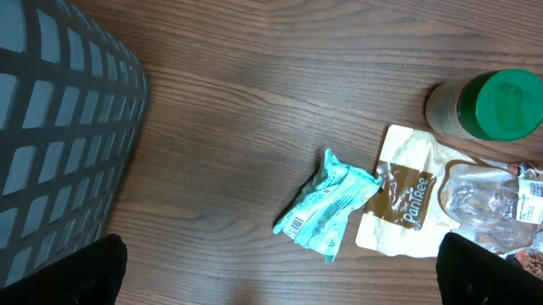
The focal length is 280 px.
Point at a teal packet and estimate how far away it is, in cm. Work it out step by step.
Pixel: (342, 186)
Endpoints: (302, 246), (352, 167)
Apparent size = √((352 - 302)² + (246 - 167)²) = 93 px
Real size ≈ 11.1 cm
Depth = focal length · real size / apparent size = 280 · 11.1 / 93 = 33.4 cm
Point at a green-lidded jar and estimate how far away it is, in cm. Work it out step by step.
Pixel: (484, 107)
Endpoints: (484, 74), (484, 139)
Apparent size = 139 - 74 = 65 px
Real size ≈ 6.0 cm
Depth = focal length · real size / apparent size = 280 · 6.0 / 65 = 25.8 cm
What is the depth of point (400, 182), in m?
0.331
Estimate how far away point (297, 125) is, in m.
0.330
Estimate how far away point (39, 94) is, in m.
0.138
